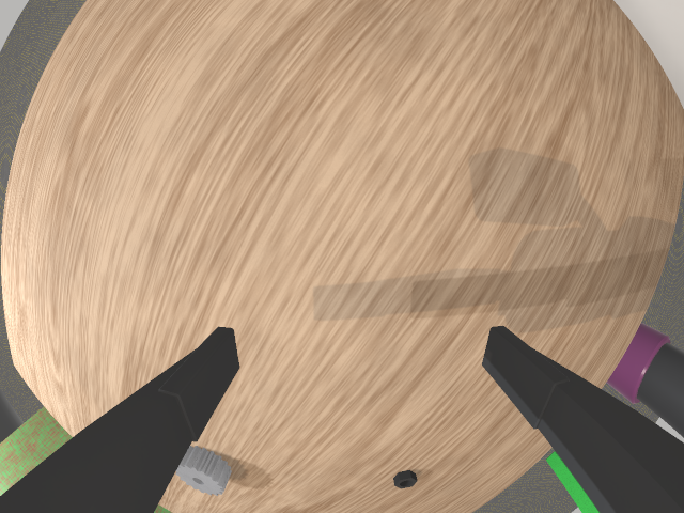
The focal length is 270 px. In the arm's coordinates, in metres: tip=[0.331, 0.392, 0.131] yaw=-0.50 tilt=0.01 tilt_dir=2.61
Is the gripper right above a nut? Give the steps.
Nut: at (405, 477)
Going straight down, the gripper lands at: (359, 309)
Gap right in the image ≈ 0.042 m
Gap up in the image ≈ -0.143 m
Image right, in the arm's axes = (cos(yaw), sin(yaw)) = (cos(-0.50), sin(-0.50)) = (0.878, -0.479)
Image up, in the arm's axes = (-sin(yaw), cos(yaw)) = (0.479, 0.878)
Move = gap right × image right + gap up × image up = 0.042 × (0.878, -0.479) + (-0.143) × (0.479, 0.878) = (-0.032, -0.146) m
Target = tip + move = (0.331, 0.392) + (-0.032, -0.146) = (0.299, 0.246) m
Distance to move = √((-0.032)² + (-0.146)²) = 0.149 m
Lined up (within 0.02 m)? 0.149 ≥ 0.02, so no
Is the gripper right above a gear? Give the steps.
Gear: at (204, 470)
Going straight down, the gripper lands at: (359, 309)
Gap right in the image ≈ -0.111 m
Gap up in the image ≈ -0.135 m
Image right, in the arm's axes = (cos(yaw), sin(yaw)) = (cos(-0.50), sin(-0.50)) = (0.878, -0.479)
Image up, in the arm's axes = (-sin(yaw), cos(yaw)) = (0.479, 0.878)
Move = gap right × image right + gap up × image up = -0.111 × (0.878, -0.479) + (-0.135) × (0.479, 0.878) = (-0.162, -0.065) m
Target = tip + move = (0.331, 0.392) + (-0.162, -0.065) = (0.169, 0.327) m
Distance to move = √((-0.162)² + (-0.065)²) = 0.175 m
Lined up (within 0.02 m)? 0.175 ≥ 0.02, so no
